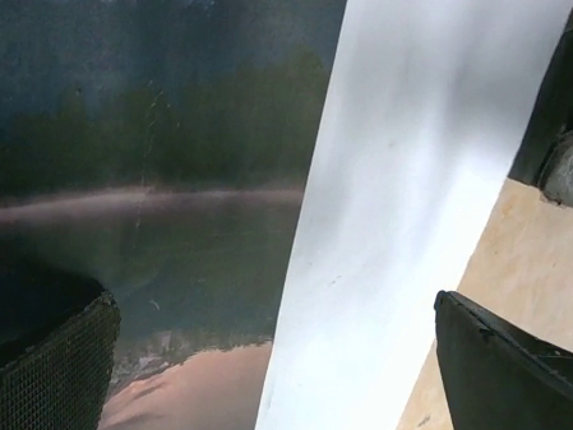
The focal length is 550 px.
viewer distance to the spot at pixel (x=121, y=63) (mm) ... 130
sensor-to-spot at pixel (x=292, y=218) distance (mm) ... 188
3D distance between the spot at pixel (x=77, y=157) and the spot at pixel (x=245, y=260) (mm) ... 68
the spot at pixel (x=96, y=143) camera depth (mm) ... 132
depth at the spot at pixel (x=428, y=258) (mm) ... 260
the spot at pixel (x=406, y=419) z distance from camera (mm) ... 305
